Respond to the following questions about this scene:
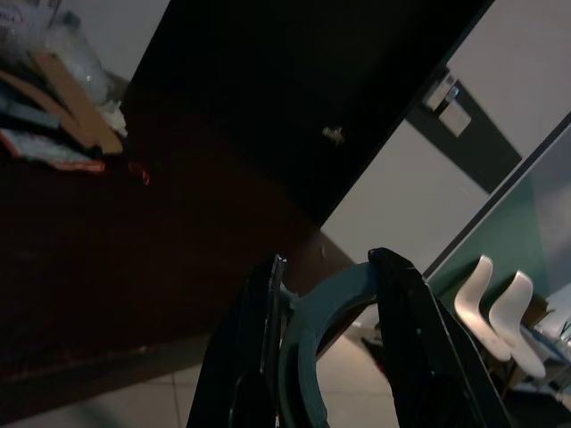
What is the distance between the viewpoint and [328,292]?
0.100 metres

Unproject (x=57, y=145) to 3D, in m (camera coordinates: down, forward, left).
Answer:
(-0.076, 0.404, 0.264)

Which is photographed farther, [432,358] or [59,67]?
[59,67]

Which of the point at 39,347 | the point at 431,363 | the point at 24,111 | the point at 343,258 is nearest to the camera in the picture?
the point at 431,363

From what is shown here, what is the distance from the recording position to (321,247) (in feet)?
2.361

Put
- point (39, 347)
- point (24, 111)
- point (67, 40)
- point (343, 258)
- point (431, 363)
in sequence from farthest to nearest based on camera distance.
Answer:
point (343, 258)
point (67, 40)
point (24, 111)
point (39, 347)
point (431, 363)

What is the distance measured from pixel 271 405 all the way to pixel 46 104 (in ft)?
1.502

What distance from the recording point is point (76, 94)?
0.449 m

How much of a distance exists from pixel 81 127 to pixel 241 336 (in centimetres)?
44.2

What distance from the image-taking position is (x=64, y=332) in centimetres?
23.2

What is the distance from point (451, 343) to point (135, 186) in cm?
45.4

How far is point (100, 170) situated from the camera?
420 millimetres

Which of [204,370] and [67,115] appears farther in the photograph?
[67,115]

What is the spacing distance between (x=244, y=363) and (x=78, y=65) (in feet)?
1.809

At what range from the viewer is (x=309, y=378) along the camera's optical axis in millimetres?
82

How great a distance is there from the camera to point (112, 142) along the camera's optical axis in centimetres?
45.7

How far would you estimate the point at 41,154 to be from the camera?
37.0 cm

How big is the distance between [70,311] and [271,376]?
9.32 inches

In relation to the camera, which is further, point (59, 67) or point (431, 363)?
point (59, 67)

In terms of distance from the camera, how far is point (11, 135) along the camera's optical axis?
358 millimetres

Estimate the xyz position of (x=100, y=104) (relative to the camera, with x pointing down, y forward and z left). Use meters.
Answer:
(-0.151, 0.499, 0.266)

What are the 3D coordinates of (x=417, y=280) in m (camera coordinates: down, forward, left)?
(0.016, 0.088, -0.031)
